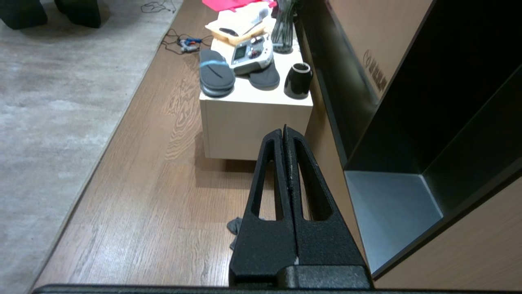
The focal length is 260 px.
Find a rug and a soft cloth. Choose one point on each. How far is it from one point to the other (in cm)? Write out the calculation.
Rug: pixel (73, 66), depth ≈ 154.6 cm
Soft cloth: pixel (216, 74), depth ≈ 87.2 cm
Difference across the image ≈ 99.7 cm
Depth difference = 154.6 − 87.2 = 67.4 cm
Distance = √(difference across the image² + depth difference²) = √(99.7² + 67.4²) = 120.3 cm
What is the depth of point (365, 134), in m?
0.63
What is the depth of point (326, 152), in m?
0.87
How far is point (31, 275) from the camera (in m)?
0.79
